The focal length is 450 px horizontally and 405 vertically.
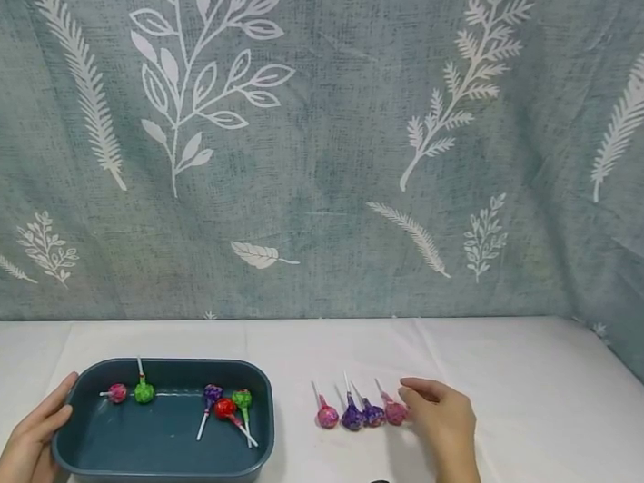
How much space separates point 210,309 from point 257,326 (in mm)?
83

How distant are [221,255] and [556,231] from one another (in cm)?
45.3

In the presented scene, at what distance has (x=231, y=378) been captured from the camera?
1.914 feet

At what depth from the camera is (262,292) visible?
683mm

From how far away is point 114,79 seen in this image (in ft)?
1.417

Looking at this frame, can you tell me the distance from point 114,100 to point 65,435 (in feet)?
1.465

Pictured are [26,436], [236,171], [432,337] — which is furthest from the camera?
[432,337]

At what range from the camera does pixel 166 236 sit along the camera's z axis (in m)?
0.599

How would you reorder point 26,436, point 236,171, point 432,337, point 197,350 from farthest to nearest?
point 432,337, point 197,350, point 236,171, point 26,436

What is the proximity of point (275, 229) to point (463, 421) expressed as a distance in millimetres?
332

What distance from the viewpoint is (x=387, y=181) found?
587 millimetres

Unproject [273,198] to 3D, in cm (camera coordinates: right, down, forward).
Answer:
(-6.4, -6.3, 59.1)

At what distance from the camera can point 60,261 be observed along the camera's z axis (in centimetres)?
60.0

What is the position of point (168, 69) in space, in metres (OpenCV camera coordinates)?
(-0.159, -0.199, 0.452)

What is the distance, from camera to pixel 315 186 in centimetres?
59.2

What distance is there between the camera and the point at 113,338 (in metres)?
0.649

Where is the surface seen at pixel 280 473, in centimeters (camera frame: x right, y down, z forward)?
(-4.8, 30.0, 51.6)

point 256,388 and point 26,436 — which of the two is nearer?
point 26,436

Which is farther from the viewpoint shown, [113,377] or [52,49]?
[113,377]

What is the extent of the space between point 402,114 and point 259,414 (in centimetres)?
43.3

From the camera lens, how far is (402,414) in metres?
0.593

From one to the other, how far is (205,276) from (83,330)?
0.740 feet

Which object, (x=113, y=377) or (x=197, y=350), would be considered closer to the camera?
(x=113, y=377)
